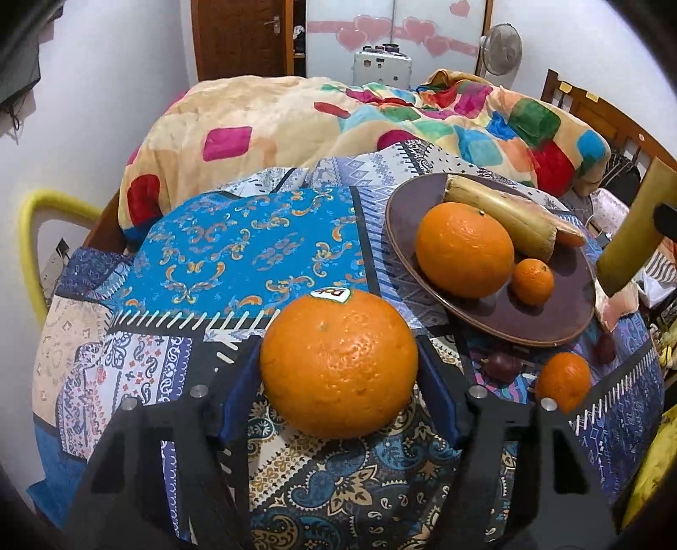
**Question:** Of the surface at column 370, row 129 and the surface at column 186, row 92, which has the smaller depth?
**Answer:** The surface at column 370, row 129

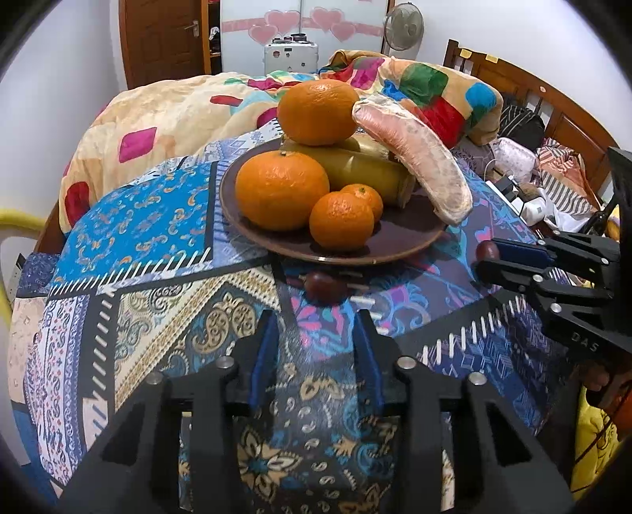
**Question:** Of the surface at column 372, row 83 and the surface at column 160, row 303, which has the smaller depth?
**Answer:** The surface at column 160, row 303

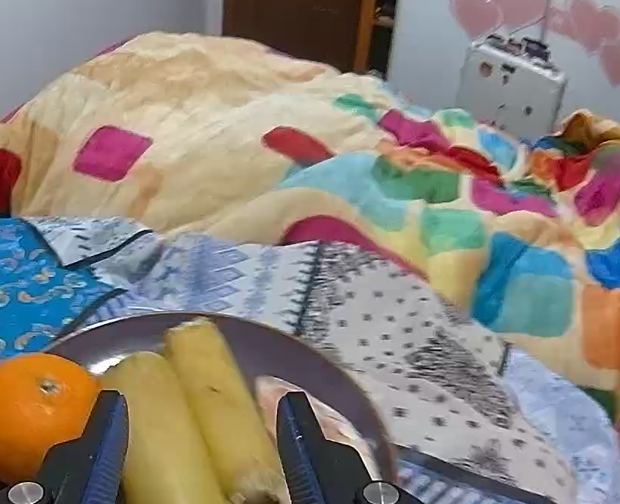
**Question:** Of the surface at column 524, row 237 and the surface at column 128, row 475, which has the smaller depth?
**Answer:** The surface at column 128, row 475

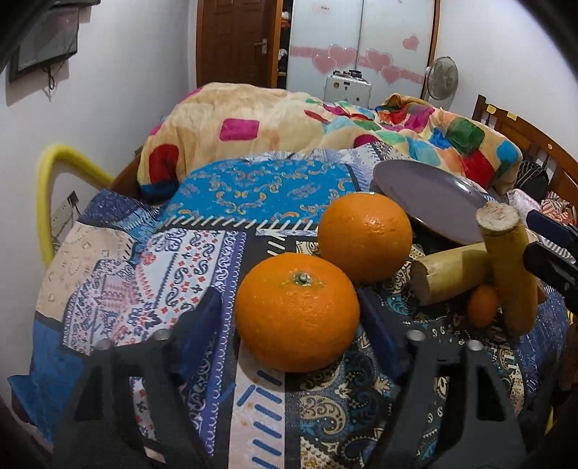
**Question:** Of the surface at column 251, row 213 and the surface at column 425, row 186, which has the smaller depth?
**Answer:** The surface at column 251, row 213

